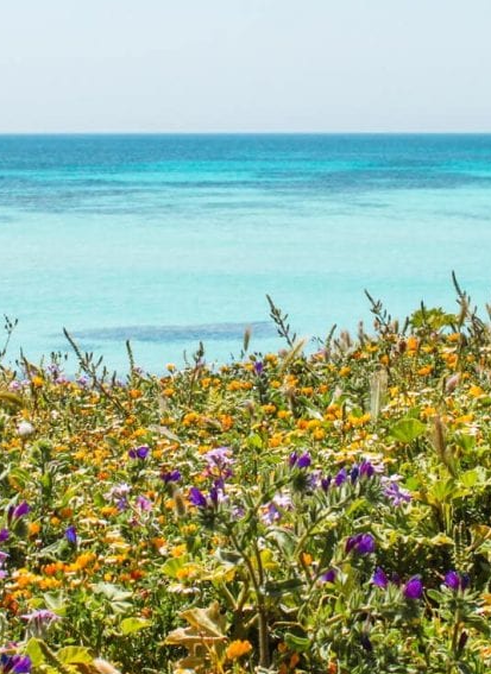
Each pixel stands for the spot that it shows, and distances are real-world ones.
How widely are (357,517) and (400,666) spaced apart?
3.49 feet

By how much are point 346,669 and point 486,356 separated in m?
4.09

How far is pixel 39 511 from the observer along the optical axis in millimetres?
4621

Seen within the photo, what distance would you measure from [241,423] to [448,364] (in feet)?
5.84

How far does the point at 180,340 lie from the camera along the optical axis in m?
18.2

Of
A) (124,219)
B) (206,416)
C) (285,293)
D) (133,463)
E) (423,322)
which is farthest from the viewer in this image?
(124,219)

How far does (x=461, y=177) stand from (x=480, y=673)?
70.8m

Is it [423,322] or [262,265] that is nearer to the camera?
[423,322]

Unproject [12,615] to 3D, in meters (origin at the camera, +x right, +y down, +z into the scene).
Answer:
(-0.82, 0.97, 3.83)

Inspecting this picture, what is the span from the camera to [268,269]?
86.5 feet

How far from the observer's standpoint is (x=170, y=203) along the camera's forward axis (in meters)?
47.7

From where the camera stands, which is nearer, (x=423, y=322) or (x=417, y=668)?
(x=417, y=668)

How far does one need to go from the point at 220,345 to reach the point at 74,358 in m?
2.67

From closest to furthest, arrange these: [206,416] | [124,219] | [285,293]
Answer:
[206,416], [285,293], [124,219]

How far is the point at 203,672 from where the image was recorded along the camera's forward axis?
11.0 feet

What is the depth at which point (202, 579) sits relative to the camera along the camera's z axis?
143 inches

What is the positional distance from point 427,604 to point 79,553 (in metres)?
1.37

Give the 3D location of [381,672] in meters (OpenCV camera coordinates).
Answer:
(0.39, 0.95, 3.09)

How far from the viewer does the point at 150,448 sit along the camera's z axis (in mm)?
5442

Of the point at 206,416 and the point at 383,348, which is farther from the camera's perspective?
the point at 383,348

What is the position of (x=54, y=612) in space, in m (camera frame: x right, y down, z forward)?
(-0.61, 0.87, 3.46)

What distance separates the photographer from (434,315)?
7.34 m

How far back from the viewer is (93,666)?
10.6 ft
